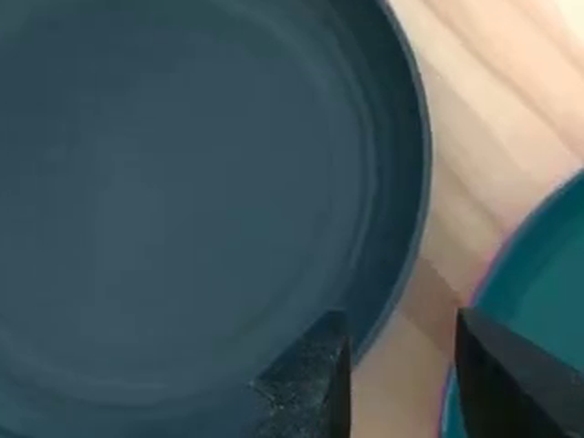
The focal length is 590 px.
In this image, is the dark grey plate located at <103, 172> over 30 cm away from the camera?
No
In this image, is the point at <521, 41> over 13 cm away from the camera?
Yes
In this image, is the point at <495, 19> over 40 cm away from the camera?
No
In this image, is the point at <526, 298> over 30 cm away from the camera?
No
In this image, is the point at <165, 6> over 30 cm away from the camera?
No
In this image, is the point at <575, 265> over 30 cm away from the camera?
No
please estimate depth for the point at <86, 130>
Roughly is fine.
21 cm
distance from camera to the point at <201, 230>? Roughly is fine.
20 cm
